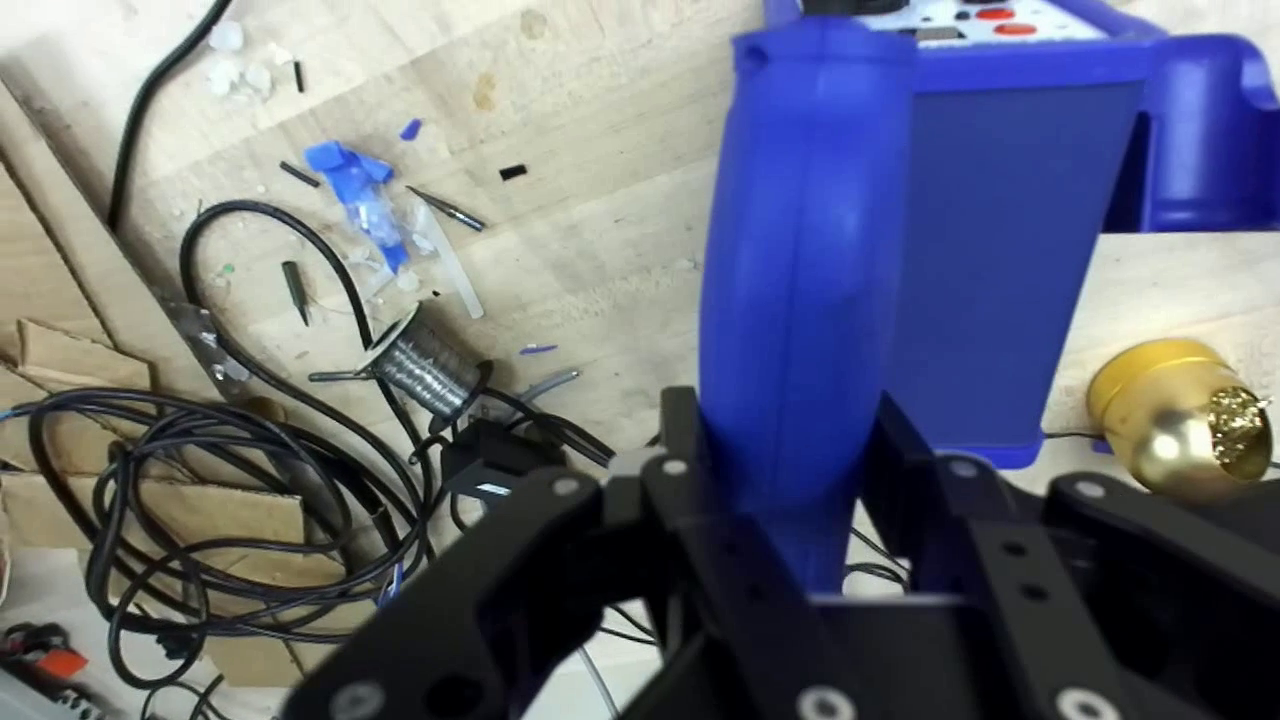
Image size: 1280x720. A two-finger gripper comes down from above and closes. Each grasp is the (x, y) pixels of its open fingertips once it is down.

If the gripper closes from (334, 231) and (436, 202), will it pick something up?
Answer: Yes

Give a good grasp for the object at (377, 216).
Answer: [[340, 234], [428, 191]]

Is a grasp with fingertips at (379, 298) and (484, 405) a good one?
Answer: Yes

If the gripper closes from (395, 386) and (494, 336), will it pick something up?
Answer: Yes

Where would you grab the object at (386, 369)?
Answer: [[384, 304], [482, 398]]

